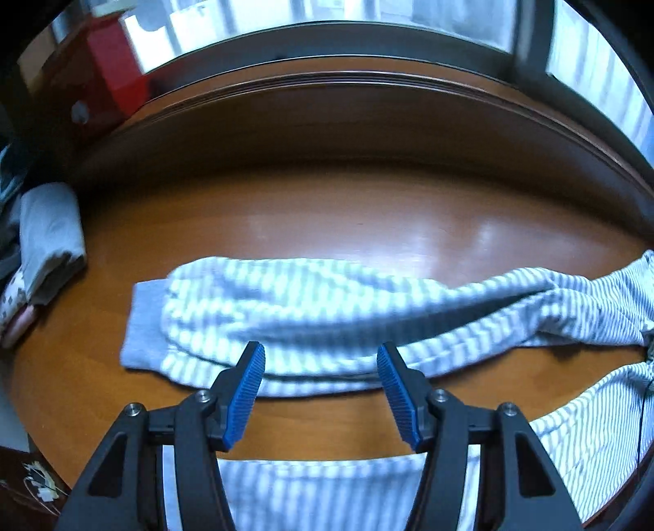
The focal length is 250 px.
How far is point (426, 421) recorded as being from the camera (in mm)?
70

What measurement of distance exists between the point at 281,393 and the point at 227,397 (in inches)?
4.29

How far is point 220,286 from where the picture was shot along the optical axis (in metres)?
0.21

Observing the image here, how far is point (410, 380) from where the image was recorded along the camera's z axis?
0.09 metres

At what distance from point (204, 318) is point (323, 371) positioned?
11.2 centimetres

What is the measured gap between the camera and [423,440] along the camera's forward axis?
6.4 centimetres

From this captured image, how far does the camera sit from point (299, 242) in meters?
0.26

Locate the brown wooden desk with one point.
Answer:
(368,229)

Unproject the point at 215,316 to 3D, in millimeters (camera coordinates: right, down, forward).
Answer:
(-92, 30, 203)

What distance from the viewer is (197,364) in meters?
0.19

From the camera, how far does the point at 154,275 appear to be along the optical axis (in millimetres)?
259

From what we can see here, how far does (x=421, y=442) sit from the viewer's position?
0.07 meters

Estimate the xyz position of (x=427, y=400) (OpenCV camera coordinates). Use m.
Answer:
(0.038, 0.043, 0.078)

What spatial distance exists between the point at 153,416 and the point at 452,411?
0.350ft

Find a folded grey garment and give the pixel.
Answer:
(51, 237)
